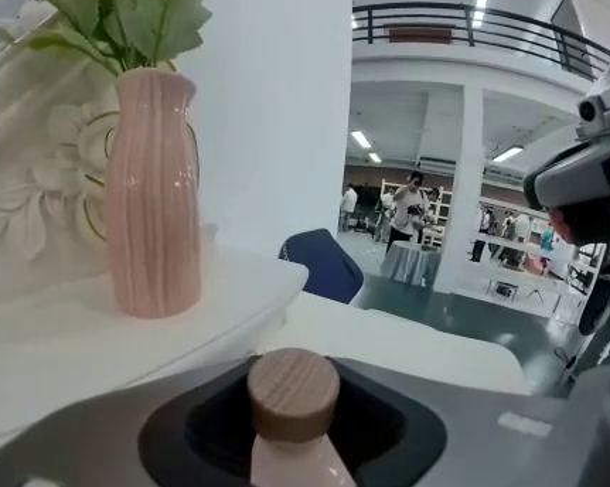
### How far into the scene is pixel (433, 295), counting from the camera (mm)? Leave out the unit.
2186

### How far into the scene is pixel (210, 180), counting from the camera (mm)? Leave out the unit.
252

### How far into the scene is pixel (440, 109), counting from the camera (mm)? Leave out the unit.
2354

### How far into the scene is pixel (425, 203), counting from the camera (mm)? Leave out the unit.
2738

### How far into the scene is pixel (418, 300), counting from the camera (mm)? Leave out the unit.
2025

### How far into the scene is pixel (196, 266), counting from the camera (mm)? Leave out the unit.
117

